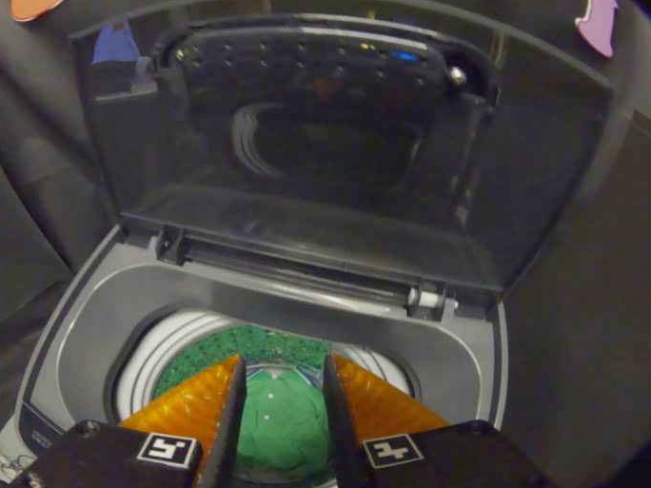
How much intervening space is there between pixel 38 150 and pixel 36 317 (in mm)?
589

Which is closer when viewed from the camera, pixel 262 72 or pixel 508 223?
pixel 262 72

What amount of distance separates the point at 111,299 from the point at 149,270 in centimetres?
5.0

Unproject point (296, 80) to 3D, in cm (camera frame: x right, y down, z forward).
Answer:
(-1.4, -10.5, 14.8)

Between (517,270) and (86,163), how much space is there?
0.88m

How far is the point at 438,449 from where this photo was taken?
0.194 ft

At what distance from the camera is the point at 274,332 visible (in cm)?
28.1

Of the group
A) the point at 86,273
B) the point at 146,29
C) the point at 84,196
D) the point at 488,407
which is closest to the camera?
the point at 146,29

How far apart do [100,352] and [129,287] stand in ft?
0.26

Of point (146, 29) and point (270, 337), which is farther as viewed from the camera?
point (270, 337)

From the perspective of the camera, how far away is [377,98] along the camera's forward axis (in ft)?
0.49

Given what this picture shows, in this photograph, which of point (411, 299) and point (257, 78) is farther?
point (411, 299)

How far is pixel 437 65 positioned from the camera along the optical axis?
12.8 cm

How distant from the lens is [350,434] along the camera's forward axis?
0.08m

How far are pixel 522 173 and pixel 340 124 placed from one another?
0.13 m

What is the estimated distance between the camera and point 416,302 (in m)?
0.24

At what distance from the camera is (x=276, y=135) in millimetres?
181

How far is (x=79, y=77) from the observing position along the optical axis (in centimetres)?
14.2

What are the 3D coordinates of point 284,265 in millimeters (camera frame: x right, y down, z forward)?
(-35, 21, 257)

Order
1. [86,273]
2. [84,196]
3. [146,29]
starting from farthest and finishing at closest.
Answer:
1. [84,196]
2. [86,273]
3. [146,29]

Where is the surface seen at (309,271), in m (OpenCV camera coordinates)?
(-0.013, 0.026, 0.254)

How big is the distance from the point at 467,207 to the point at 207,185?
0.19 meters

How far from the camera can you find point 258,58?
0.447 feet
